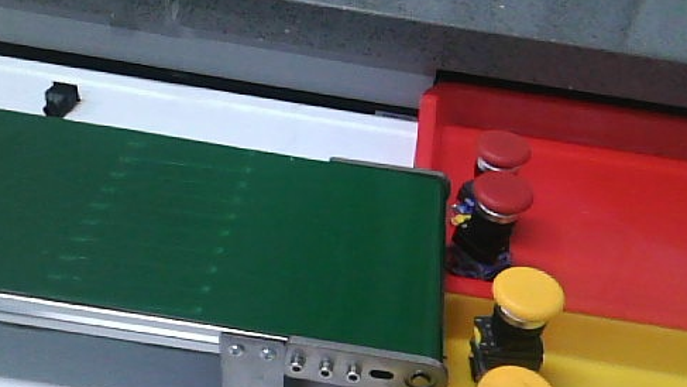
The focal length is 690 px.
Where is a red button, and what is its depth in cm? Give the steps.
Position in the image: (501, 147)
Endpoints: (478, 149), (529, 149)
Span in pixels = 529 - 478 = 51 px
Actual span: about 3.4 cm
Depth = focal length * actual span / span in pixels = 690 * 3.4 / 51 = 46.0 cm
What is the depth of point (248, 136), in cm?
58.4
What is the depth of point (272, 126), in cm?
59.7
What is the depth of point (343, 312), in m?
0.355
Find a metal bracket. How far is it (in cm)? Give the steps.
Position in the image: (250, 359)
Endpoints: (221, 374), (282, 377)
Span in pixels = sqrt((282 - 221)^2 + (377 - 374)^2) = 61 px
Actual span: about 3.2 cm
Depth = focal length * actual span / span in pixels = 690 * 3.2 / 61 = 36.2 cm
